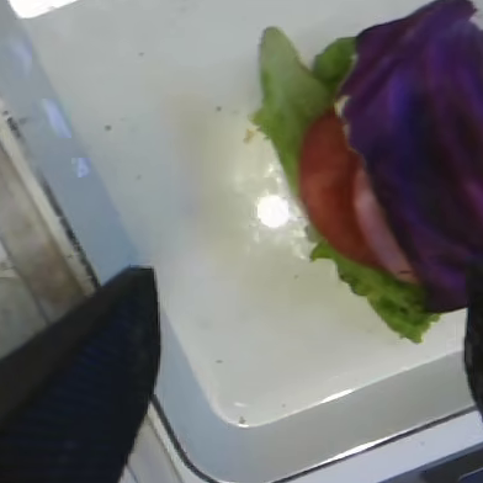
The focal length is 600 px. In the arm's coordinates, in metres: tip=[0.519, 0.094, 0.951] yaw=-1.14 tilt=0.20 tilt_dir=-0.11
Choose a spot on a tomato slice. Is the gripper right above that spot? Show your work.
Tomato slice: pixel (327, 189)
Where the gripper would land: (278, 182)
Error right in the image ≈ 0.014 m
Error up in the image ≈ 0.006 m
Image right, in the arm's axes = (cos(yaw), sin(yaw)) = (cos(-1.14), sin(-1.14)) = (0.418, -0.909)
Image up, in the arm's axes = (-sin(yaw), cos(yaw)) = (0.909, 0.418)
Move = error right × image right + error up × image up = 0.014 × (0.418, -0.909) + 0.006 × (0.909, 0.418) = (0.011, -0.010) m
Goal = tip + move = (0.519, 0.094) + (0.011, -0.010) = (0.530, 0.084) m
Distance to move = √(0.011² + (-0.010)²) = 0.015 m
Lined up (within 0.02 m)? 0.015 < 0.02, so yes
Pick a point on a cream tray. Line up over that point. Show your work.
Cream tray: pixel (223, 309)
Where the gripper would land: (278, 182)
Error right in the image ≈ -0.022 m
Error up in the image ≈ -0.054 m
Image right, in the arm's axes = (cos(yaw), sin(yaw)) = (cos(-1.14), sin(-1.14)) = (0.418, -0.909)
Image up, in the arm's axes = (-sin(yaw), cos(yaw)) = (0.909, 0.418)
Move = error right × image right + error up × image up = -0.022 × (0.418, -0.909) + (-0.054) × (0.909, 0.418) = (-0.058, -0.003) m
Goal = tip + move = (0.519, 0.094) + (-0.058, -0.003) = (0.461, 0.091) m
Distance to move = √((-0.058)² + (-0.003)²) = 0.058 m
Lined up before moving (within 0.02 m)? 0.058 ≥ 0.02, so no
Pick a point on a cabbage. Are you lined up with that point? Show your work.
Cabbage: pixel (456, 148)
Where the gripper would land: (278, 182)
Error right in the image ≈ 0.050 m
Error up in the image ≈ 0.021 m
Image right, in the arm's axes = (cos(yaw), sin(yaw)) = (cos(-1.14), sin(-1.14)) = (0.418, -0.909)
Image up, in the arm's axes = (-sin(yaw), cos(yaw)) = (0.909, 0.418)
Move = error right × image right + error up × image up = 0.050 × (0.418, -0.909) + 0.021 × (0.909, 0.418) = (0.040, -0.037) m
Goal = tip + move = (0.519, 0.094) + (0.040, -0.037) = (0.559, 0.057) m
Distance to move = √(0.040² + (-0.037)²) = 0.054 m
Lined up (within 0.02 m)? 0.054 ≥ 0.02, so no
